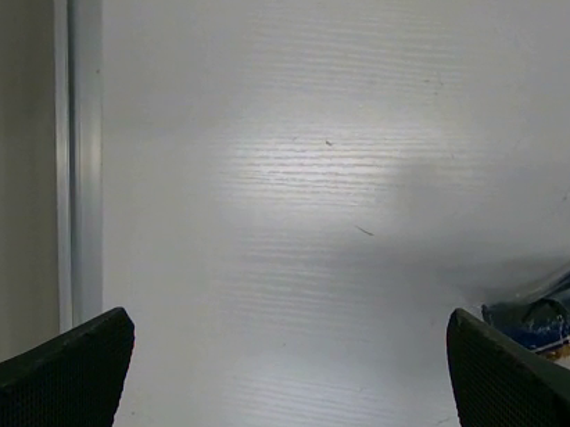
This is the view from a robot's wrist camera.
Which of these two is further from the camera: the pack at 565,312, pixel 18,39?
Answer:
Pixel 18,39.
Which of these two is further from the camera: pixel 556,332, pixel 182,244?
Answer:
Pixel 182,244.
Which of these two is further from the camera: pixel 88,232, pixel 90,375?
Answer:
Pixel 88,232.
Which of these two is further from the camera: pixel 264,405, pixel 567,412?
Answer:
Pixel 264,405.
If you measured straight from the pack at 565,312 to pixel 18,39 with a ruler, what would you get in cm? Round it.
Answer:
38 centimeters.
